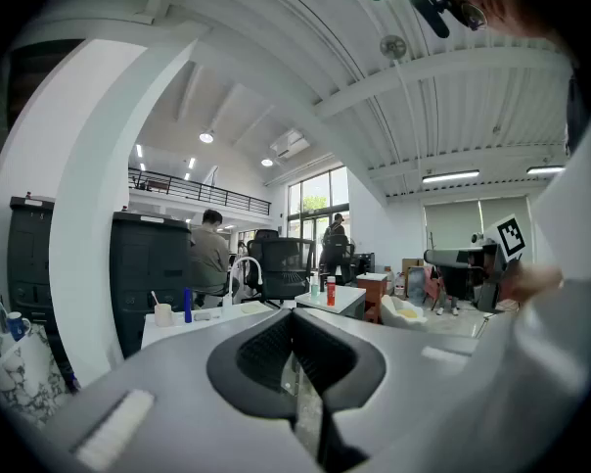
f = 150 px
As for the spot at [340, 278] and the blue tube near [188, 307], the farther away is the spot at [340, 278].
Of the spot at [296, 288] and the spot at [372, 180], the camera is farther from the spot at [372, 180].
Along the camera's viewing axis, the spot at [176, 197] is 14.6ft out.
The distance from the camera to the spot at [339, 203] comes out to 18.4ft.
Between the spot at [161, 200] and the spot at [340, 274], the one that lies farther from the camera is the spot at [161, 200].
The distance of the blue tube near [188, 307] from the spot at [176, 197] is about 18.9ft.
